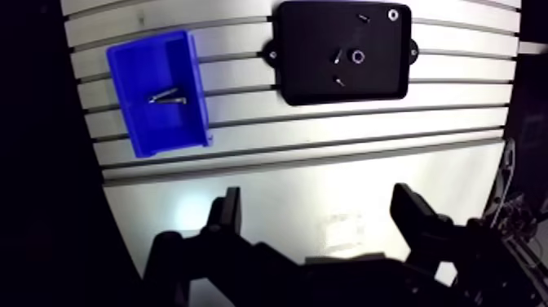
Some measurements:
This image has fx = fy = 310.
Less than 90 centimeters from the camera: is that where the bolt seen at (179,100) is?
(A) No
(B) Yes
B
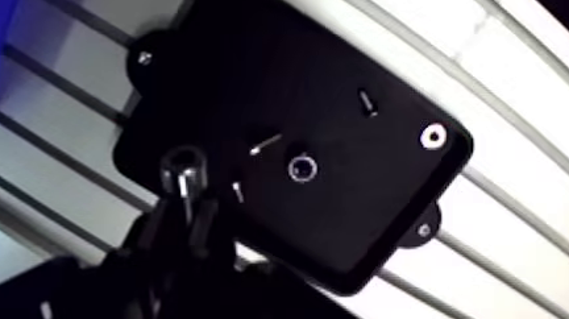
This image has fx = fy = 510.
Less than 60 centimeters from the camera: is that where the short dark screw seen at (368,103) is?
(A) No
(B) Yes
B
